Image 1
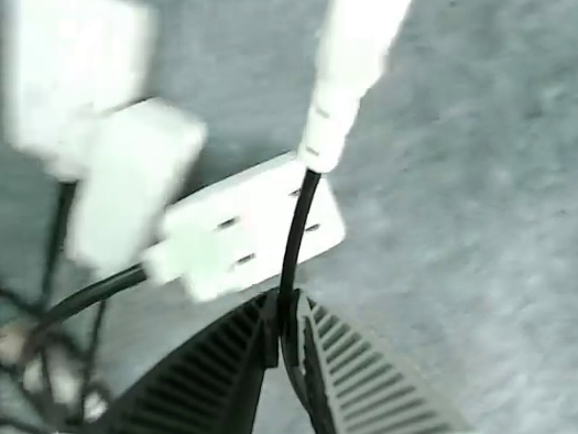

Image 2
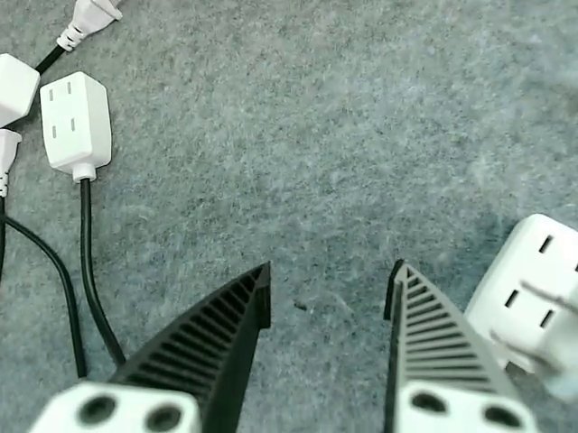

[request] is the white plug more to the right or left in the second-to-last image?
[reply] Left.
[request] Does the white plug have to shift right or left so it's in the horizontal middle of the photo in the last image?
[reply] Right.
